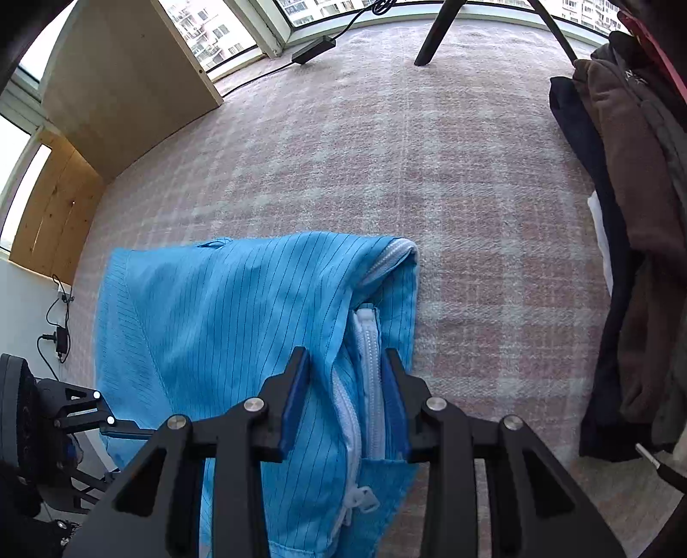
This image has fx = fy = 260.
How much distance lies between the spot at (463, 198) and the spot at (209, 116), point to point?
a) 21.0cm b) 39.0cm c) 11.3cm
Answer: b)
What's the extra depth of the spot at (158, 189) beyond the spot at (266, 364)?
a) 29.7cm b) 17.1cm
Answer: b)
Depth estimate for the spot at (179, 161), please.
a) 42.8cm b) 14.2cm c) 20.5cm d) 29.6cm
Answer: d)
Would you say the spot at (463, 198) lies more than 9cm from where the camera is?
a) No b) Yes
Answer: b)
